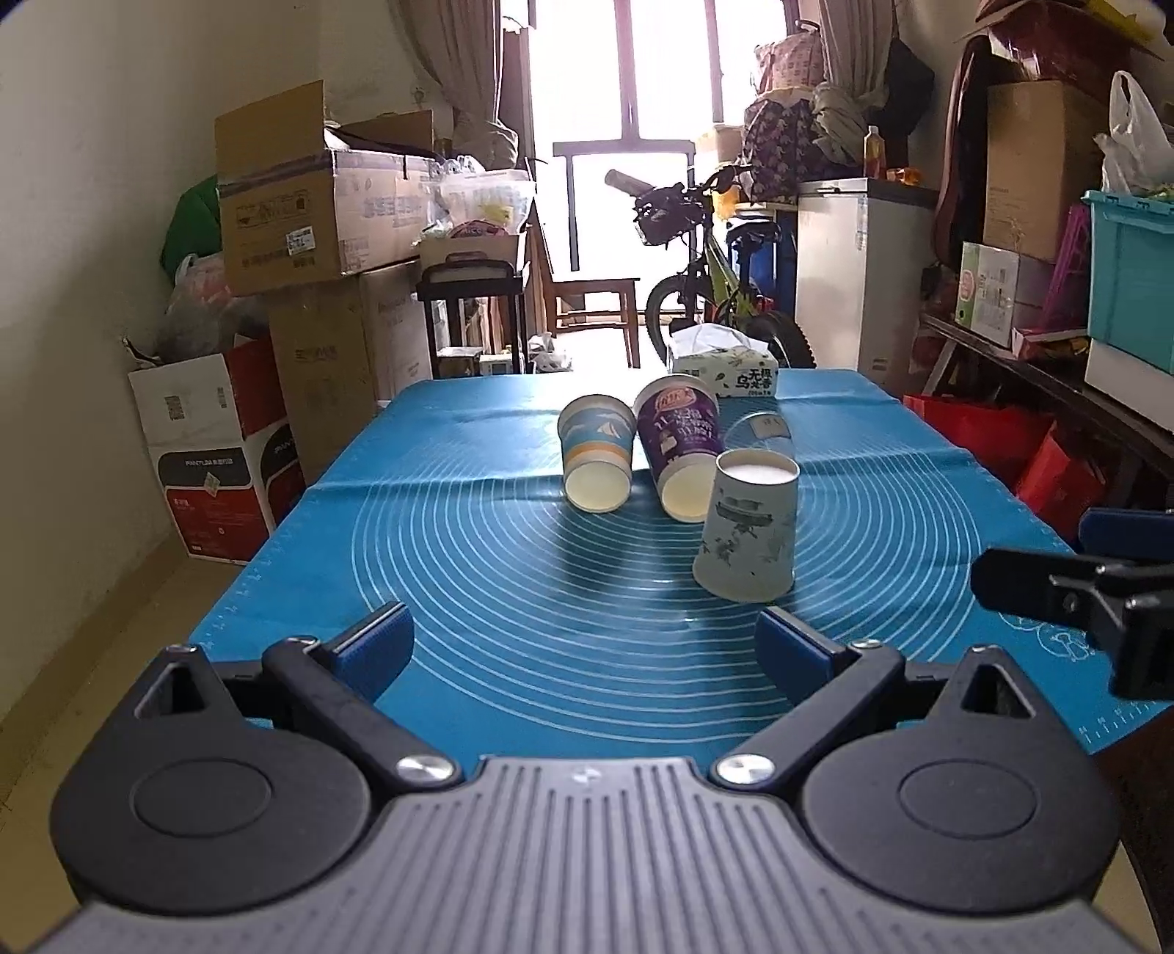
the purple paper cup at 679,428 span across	6.0 cm
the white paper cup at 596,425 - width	5.3 cm
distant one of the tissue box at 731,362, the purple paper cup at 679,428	the tissue box
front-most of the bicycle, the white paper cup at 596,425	the white paper cup
